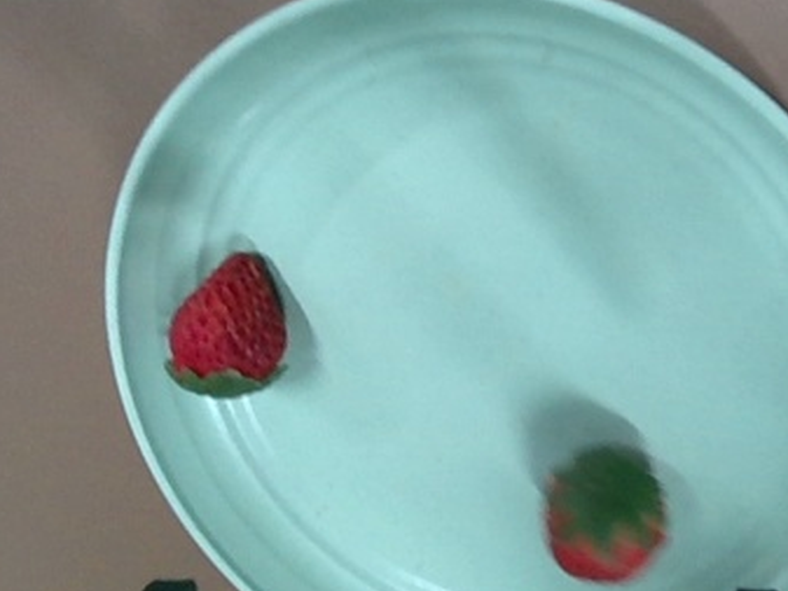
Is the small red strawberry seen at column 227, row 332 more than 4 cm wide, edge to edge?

Nope

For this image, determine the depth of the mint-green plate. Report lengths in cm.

22.0 cm

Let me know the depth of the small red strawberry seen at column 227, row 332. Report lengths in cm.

22.7 cm

